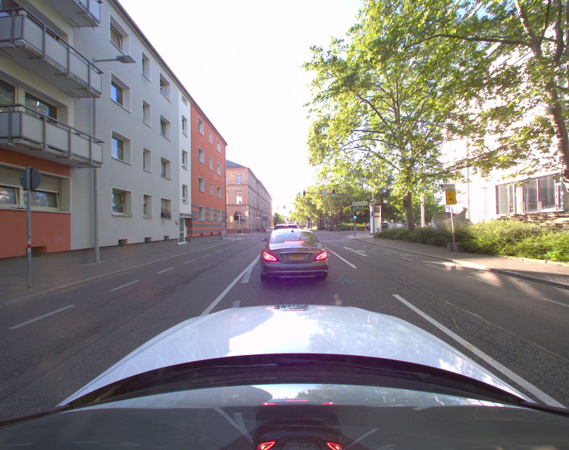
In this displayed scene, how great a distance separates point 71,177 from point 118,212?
3256 millimetres

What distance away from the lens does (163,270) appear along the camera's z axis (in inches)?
309

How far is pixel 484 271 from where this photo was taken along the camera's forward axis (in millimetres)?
7080

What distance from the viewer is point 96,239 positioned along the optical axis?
9080mm

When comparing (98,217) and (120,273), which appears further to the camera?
(98,217)

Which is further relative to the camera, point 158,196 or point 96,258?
point 158,196

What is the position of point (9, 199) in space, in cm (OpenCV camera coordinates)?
(-889, -76, 679)

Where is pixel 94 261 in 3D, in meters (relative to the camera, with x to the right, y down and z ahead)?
(-8.51, 1.64, 9.32)

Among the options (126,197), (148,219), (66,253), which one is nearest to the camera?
(66,253)

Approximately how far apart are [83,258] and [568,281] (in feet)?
52.5

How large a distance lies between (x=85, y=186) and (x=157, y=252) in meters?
4.94

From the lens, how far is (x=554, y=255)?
7058mm

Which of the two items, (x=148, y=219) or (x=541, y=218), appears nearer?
(x=148, y=219)

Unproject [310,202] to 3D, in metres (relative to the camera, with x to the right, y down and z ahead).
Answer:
(6.84, -6.28, 65.38)

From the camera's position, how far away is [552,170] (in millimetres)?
8250

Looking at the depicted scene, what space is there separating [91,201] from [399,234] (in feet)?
63.8

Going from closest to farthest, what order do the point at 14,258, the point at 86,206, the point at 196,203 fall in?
the point at 14,258, the point at 86,206, the point at 196,203

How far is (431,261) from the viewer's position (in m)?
8.94

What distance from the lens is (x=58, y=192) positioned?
8143 millimetres

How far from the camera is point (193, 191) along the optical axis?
60.9 feet

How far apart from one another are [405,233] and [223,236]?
64.2 ft

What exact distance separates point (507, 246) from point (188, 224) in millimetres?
20028

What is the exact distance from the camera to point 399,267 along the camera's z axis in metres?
7.52
